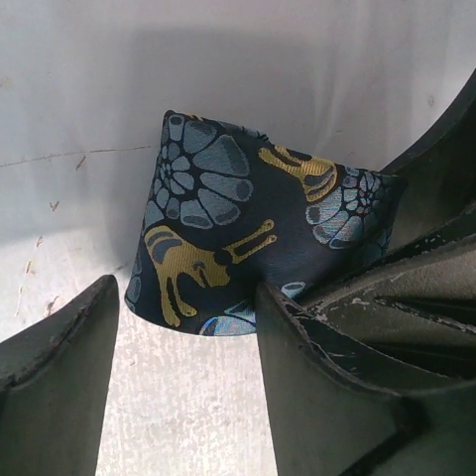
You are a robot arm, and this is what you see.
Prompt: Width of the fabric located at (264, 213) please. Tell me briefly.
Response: It's about 7.7 cm across.

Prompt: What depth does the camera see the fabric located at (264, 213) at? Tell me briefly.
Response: Its depth is about 13.4 cm.

